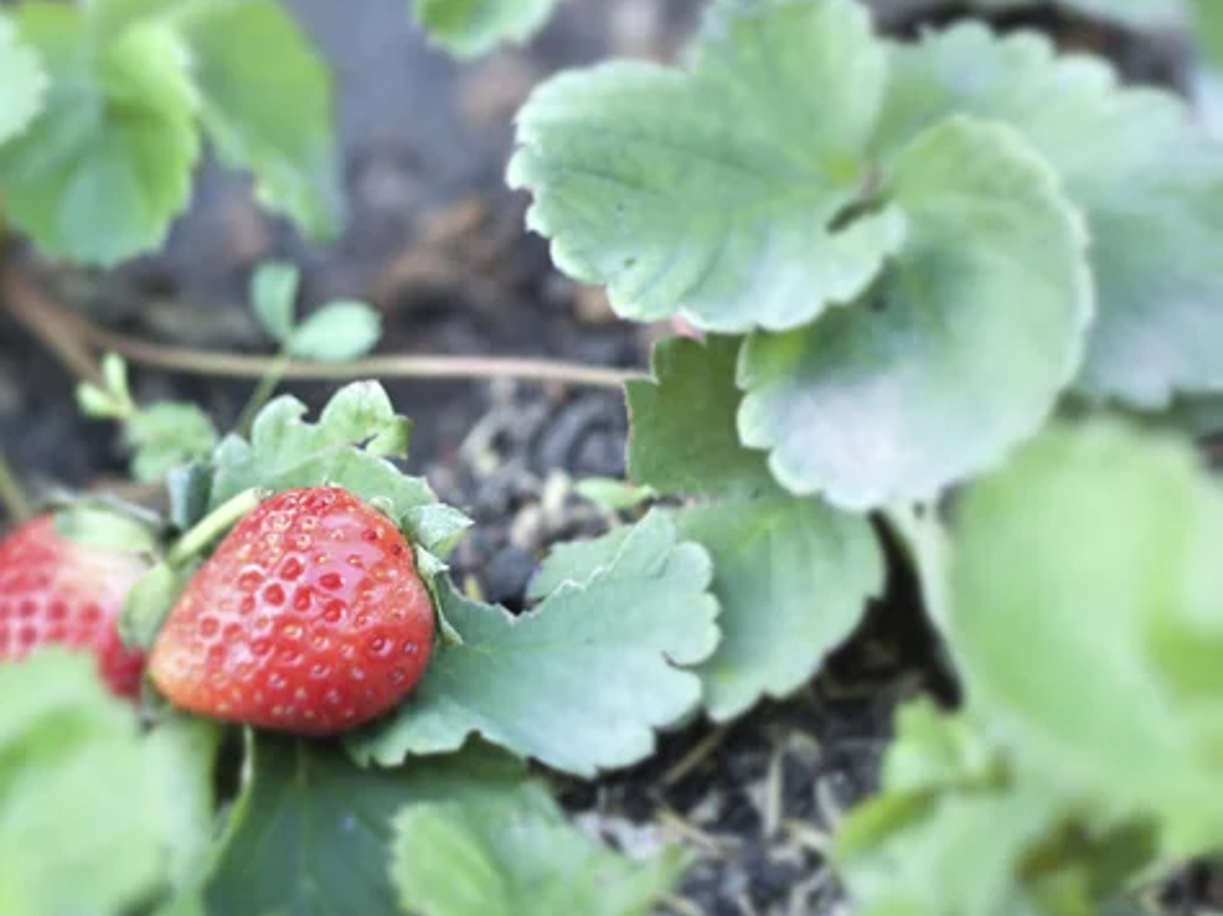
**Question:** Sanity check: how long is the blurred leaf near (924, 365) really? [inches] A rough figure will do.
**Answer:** 2 inches.

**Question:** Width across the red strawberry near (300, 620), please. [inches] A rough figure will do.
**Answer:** 1 inch.

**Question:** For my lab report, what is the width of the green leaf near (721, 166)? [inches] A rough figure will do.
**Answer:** 2 inches.

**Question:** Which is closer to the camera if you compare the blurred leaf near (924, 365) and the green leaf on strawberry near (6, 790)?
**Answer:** The green leaf on strawberry.

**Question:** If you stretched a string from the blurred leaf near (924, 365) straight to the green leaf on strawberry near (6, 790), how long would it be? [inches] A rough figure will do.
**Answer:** 5 inches.

